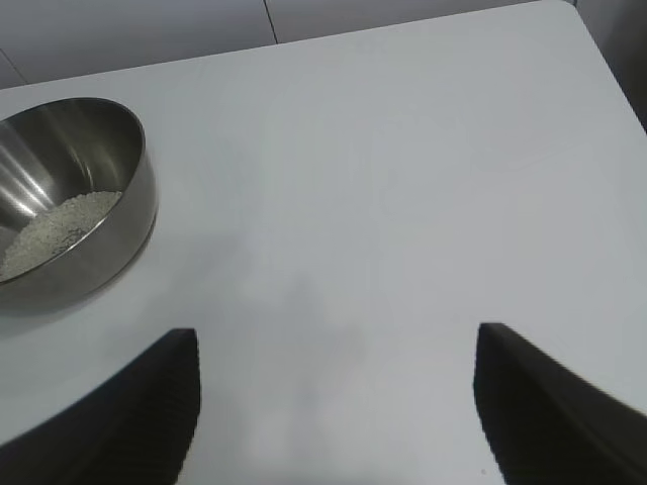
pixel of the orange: not in frame
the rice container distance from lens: 379 millimetres
